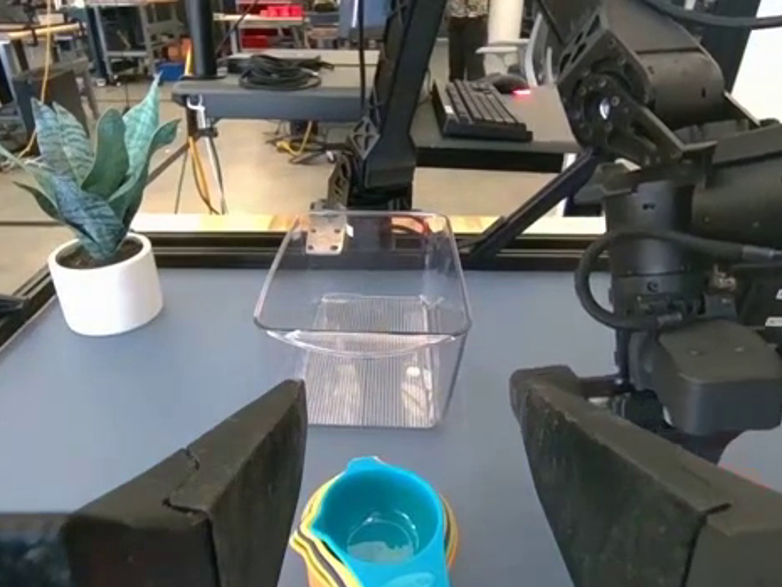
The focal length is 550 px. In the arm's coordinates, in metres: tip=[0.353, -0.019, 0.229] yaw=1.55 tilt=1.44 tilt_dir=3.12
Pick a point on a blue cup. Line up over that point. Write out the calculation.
Blue cup: at (382, 522)
Spot straight below the gripper: below the picture
Offset right in the picture ≈ 0.001 m
Offset up in the picture ≈ 0.140 m
Picture right, in the arm's axes = (cos(yaw), sin(yaw)) = (cos(1.55), sin(1.55)) = (0.021, 1.000)
Picture up, in the arm's axes = (-sin(yaw), cos(yaw)) = (-1.000, 0.021)
Move = offset right · picture right + offset up · picture up = 0.001 · (0.021, 1.000) + 0.140 · (-1.000, 0.021) = (-0.140, 0.004) m
Target = tip + move = (0.353, -0.019) + (-0.140, 0.004) = (0.213, -0.015) m
Length of the move = √((-0.140)² + 0.004²) = 0.140 m
Lined up already (within 0.02 m)? 0.140 ≥ 0.02, so no
